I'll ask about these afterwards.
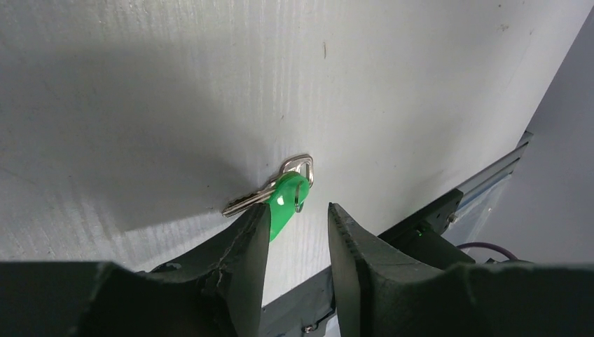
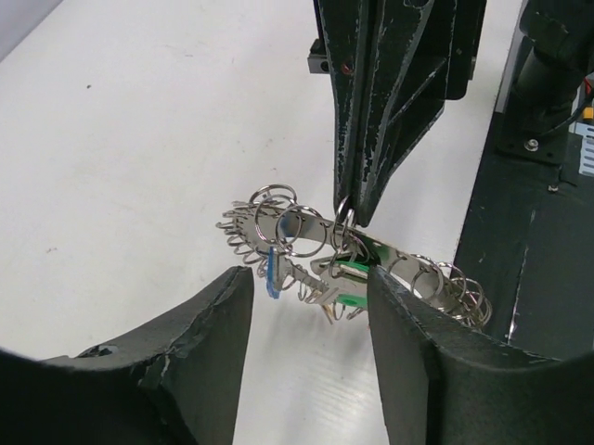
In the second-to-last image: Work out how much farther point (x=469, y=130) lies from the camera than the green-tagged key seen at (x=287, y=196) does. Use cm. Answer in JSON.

{"estimate_cm": 12.9}

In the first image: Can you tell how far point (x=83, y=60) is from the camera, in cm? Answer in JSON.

{"estimate_cm": 8.3}

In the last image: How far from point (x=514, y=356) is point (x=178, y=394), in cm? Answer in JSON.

{"estimate_cm": 5.8}

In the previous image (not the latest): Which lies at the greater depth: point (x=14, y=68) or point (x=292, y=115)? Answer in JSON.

{"estimate": "point (x=292, y=115)"}

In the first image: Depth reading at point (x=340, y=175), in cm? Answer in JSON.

{"estimate_cm": 19.1}

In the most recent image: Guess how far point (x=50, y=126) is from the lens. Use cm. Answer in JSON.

{"estimate_cm": 53.9}

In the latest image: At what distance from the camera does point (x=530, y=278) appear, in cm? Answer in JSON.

{"estimate_cm": 36.7}

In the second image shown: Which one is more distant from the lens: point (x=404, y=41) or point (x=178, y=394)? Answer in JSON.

{"estimate": "point (x=404, y=41)"}

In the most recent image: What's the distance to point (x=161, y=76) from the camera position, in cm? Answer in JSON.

{"estimate_cm": 55.9}

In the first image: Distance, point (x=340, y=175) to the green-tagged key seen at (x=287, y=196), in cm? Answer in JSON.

{"estimate_cm": 4.5}

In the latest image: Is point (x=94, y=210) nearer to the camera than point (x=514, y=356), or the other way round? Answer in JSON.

{"estimate": "point (x=514, y=356)"}

